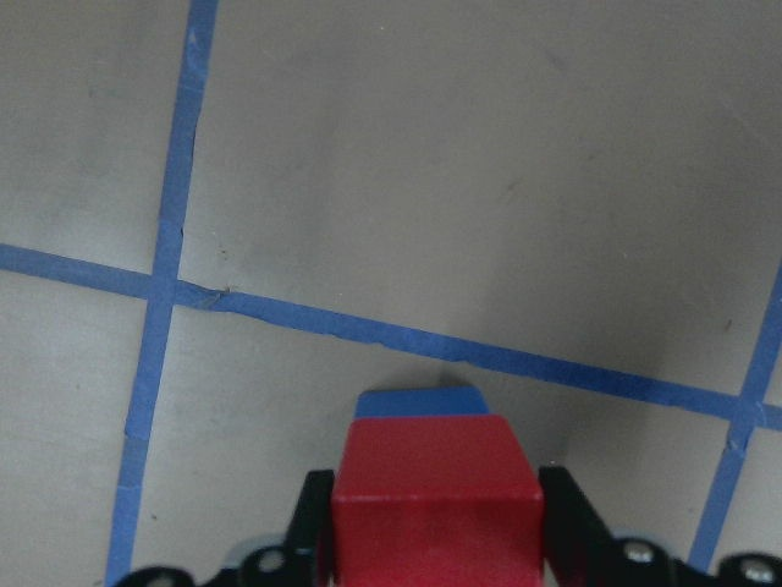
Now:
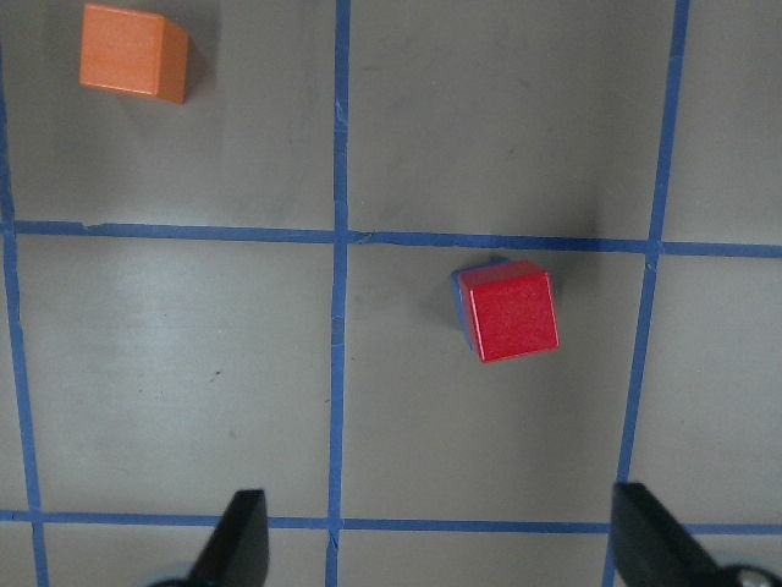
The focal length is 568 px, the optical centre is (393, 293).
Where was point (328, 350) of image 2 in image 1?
[109, 493]
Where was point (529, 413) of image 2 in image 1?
out of view
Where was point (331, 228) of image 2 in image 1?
[147, 269]
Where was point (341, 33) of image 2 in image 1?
out of view
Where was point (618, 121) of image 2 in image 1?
[723, 166]
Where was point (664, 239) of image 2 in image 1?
[769, 400]
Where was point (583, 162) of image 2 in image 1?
[643, 230]
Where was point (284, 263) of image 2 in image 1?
[48, 319]
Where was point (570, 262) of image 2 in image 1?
[587, 411]
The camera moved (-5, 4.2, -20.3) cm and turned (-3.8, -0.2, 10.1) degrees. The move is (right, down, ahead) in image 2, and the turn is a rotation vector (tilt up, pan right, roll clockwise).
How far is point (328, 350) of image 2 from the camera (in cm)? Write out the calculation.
In image 1: (109, 493)
Lens distortion: small
With the camera's turn undone = (109, 493) rotated by (3.8, 0.2, -10.1) degrees = (153, 496)
Disparity in x = 153 - 328 = -175 px
Pixels from centre = 153 - 393 = -240 px
Depth = (focal length · move right - pixels from centre · move ahead) / disparity = (568 · (-5) - (-240) · (-20.3)) / (-175) = (-2840 - 4872) / (-175) = -7712 / (-175) = 44.1 cm
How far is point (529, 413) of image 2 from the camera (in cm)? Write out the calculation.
In image 1: out of view, so can't triangulate
Estimated depth ≈ 45.6 cm
